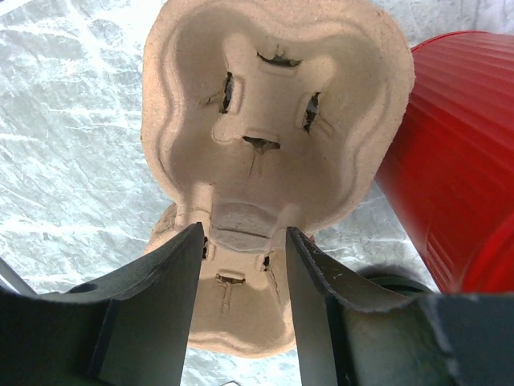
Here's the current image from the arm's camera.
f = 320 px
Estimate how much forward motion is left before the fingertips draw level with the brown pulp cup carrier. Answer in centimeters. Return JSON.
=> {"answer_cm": 4.6}
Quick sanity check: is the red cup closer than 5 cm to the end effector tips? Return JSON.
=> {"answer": false}
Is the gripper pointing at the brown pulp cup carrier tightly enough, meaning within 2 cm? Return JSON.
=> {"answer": false}
